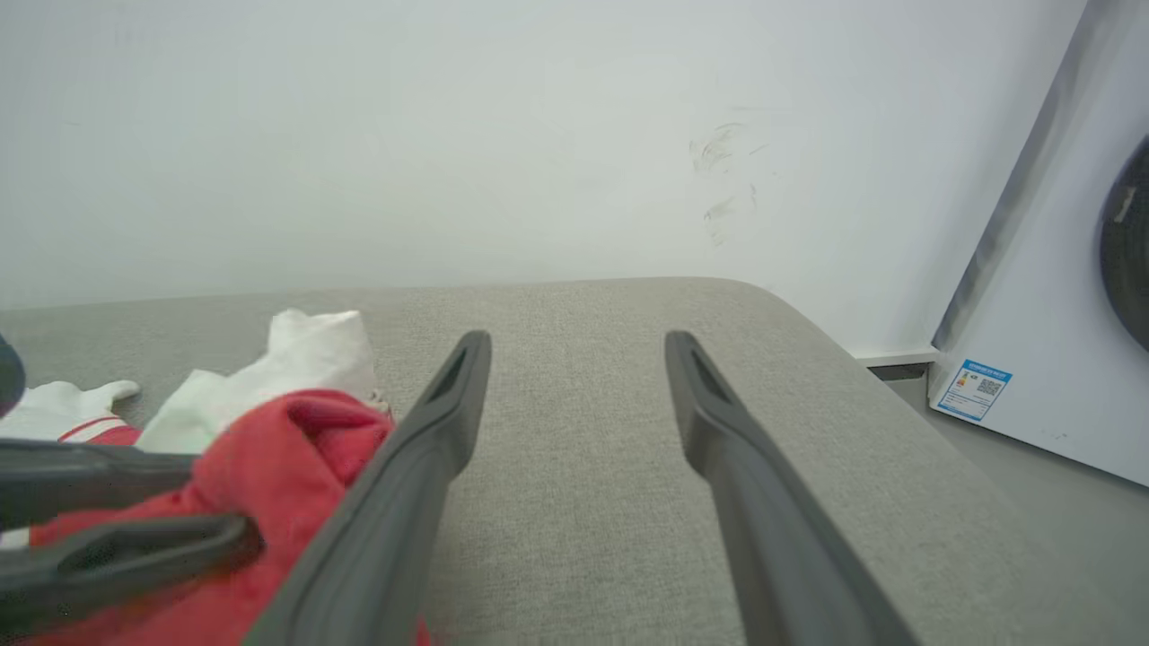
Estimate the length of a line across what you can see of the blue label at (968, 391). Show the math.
Real size ~ 11.3 cm
Opposite edges: (951, 415), (986, 366)
Apparent size = sqrt((986 - 951)**2 + (415 - 366)**2) = 60 px
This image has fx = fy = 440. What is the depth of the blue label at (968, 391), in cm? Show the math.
Depth = focal length * real size / apparent size = 440 * 11.3 / 60 = 82.9 cm
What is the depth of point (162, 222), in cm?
56.9
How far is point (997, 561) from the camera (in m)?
0.211
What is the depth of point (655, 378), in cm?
32.5
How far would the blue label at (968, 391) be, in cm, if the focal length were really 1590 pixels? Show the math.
Depth = focal length * real size / apparent size = 1590 * 11.3 / 60 = 299.4 cm
